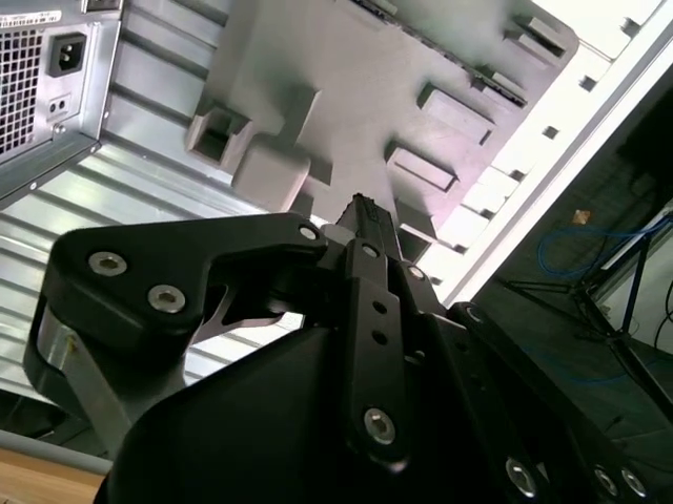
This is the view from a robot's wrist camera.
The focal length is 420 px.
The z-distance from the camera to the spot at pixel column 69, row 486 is 814 millimetres.
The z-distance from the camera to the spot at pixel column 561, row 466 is 85 millimetres.
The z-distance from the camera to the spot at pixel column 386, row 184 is 334 millimetres.
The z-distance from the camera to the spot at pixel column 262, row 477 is 58 millimetres.
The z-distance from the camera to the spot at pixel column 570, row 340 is 1510 millimetres.
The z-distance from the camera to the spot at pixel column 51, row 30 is 236 millimetres.
